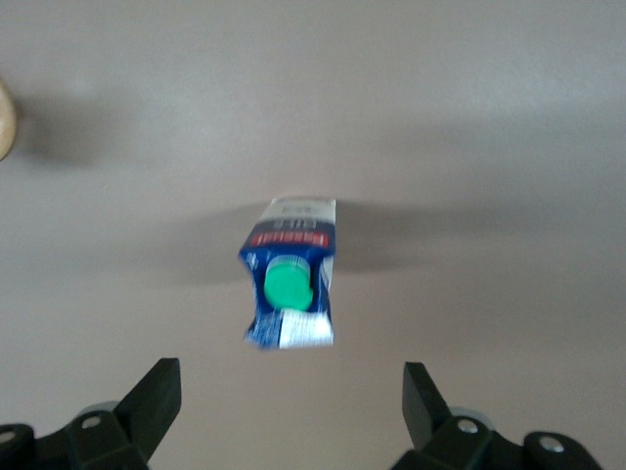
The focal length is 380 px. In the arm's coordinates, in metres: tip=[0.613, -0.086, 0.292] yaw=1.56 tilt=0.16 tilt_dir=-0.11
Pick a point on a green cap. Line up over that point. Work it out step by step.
Green cap: pixel (288, 289)
Spot straight below the gripper: (302, 296)
Offset right in the picture: about -0.010 m
Offset up in the picture: about 0.005 m
Picture right, in the arm's axes = (cos(yaw), sin(yaw)) = (cos(1.56), sin(1.56)) = (0.011, 1.000)
Picture up, in the arm's axes = (-sin(yaw), cos(yaw)) = (-1.000, 0.011)
Move = offset right * picture right + offset up * picture up = -0.010 * (0.011, 1.000) + 0.005 * (-1.000, 0.011) = (-0.005, -0.010) m
Goal = tip + move = (0.613, -0.086) + (-0.005, -0.010) = (0.608, -0.096) m
Distance to move = sqrt((-0.005)^2 + (-0.010)^2) = 0.011 m
Lined up before moving (within 0.02 m)? 0.011 < 0.02, so yes
